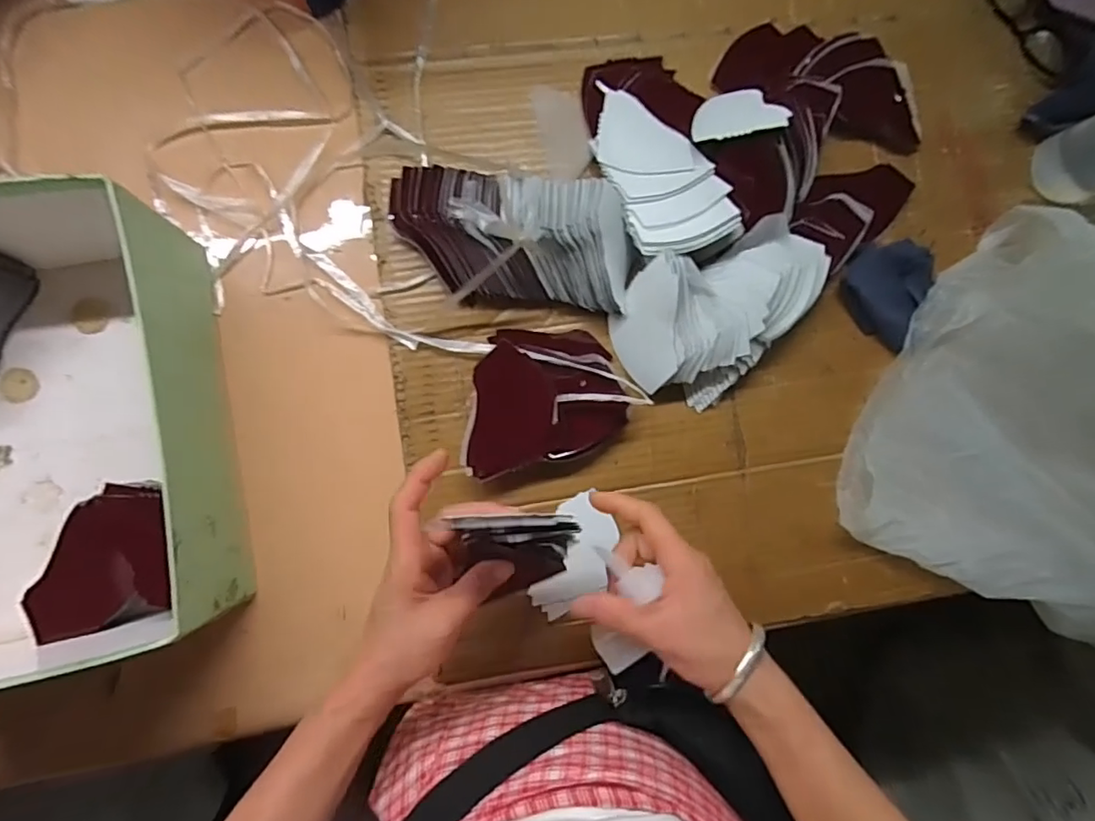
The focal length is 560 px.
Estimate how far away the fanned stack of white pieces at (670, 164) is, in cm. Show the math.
Endpoints: (600, 81), (680, 254)
Physical size ~ 16.0 cm
Apparent size = sqrt((680 - 600)**2 + (254 - 81)**2) = 191 px
Distance = focal length * physical size / apparent size = 560 * 16.0 / 191 = 46.9 cm
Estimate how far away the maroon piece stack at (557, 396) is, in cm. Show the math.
Endpoints: (474, 405), (630, 405)
Physical size ~ 12.8 cm
Apparent size = 630 - 474 = 156 px
Distance = focal length * physical size / apparent size = 560 * 12.8 / 156 = 45.9 cm
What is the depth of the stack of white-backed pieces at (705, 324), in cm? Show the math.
Endpoints: (787, 219), (632, 379)
Physical size ~ 18.6 cm
Apparent size = sqrt((787 - 632)**2 + (379 - 219)**2) = 223 px
Distance = focal length * physical size / apparent size = 560 * 18.6 / 223 = 46.7 cm
